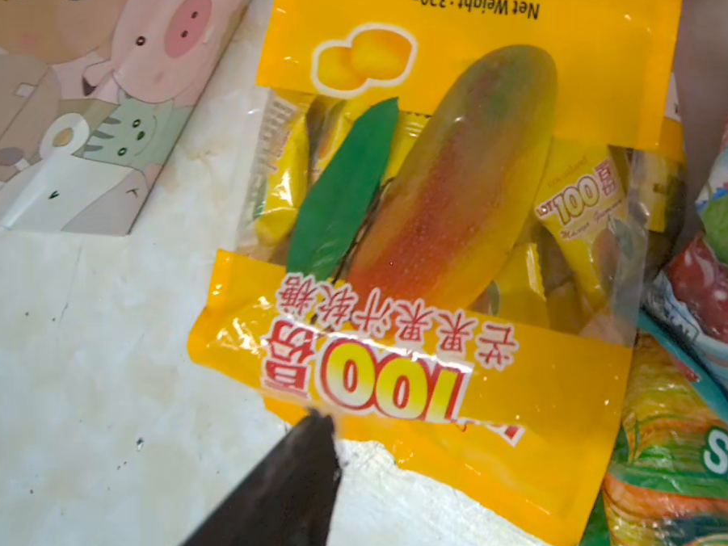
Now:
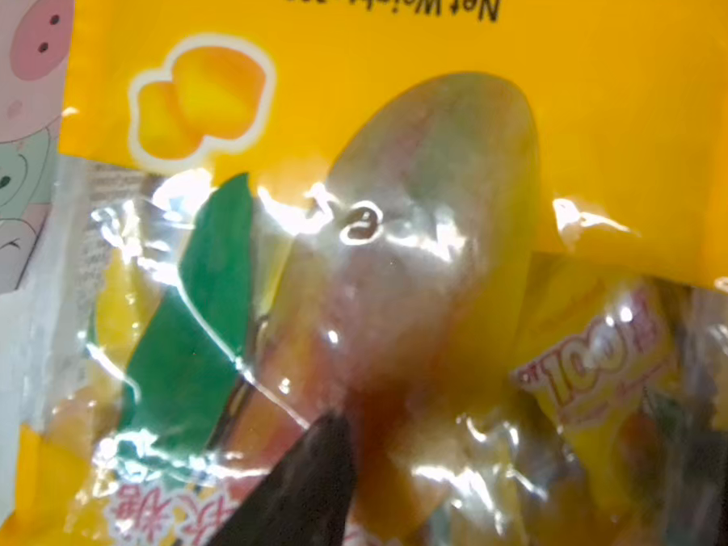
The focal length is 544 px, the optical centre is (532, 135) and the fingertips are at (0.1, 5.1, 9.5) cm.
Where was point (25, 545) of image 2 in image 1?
[221, 320]
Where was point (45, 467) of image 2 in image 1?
[235, 273]
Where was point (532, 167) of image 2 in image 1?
[553, 94]
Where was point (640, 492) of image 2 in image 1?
[605, 278]
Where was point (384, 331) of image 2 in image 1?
[464, 183]
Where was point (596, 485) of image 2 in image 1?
[580, 277]
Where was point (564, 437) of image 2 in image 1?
[563, 246]
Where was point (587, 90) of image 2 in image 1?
[582, 54]
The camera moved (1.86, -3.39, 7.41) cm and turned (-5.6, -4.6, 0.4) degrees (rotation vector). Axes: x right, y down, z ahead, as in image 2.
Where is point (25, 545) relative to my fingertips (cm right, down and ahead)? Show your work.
Match in image 1: (221, 320)
Lens distortion: small
With the camera's turn undone = (221, 320) rotated by (5.6, 4.6, -0.4) degrees = (285, 258)
Disparity in y = 258 - 545 = -287 px
Pixels from centre = 258 - 135 = 123 px
Depth = (focal length × move down - pixels from centre × move ahead) / disparity = (544 × (-3.39) - 123 × 7.41) / (-287) = (-1844.16 - 911.43) / (-287) = -2755.59 / (-287) = 9.6 cm
Right of the camera ≈ -8.9 cm
Down from the camera ≈ 6.8 cm
Offset = (right, down, depth) - fingertips = (-8.9, 6.8, 9.6) - (0.1, 5.1, 9.5) = (-9.0, 1.7, 0.1) cm
If I closed now, would that point be between the fingertips? no
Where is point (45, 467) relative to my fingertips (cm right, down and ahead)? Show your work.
Match in image 1: (235, 273)
Lens distortion: small
With the camera's turn undone = (235, 273) rotated by (5.6, 4.6, -0.4) degrees = (295, 215)
Disparity in y = 215 - 467 = -252 px
Pixels from centre = 215 - 135 = 80 px
Depth = (focal length × move down - pixels from centre × move ahead) / disparity = (544 × (-3.39) - 80 × 7.41) / (-252) = (-1844.16 - 592.8) / (-252) = -2436.96 / (-252) = 9.7 cm
Right of the camera ≈ -8.7 cm
Down from the camera ≈ 5.5 cm
Offset = (right, down, depth) - fingertips = (-8.7, 5.5, 9.7) - (0.1, 5.1, 9.5) = (-8.8, 0.4, 0.2) cm
If I closed now, would that point be between the fingertips? no
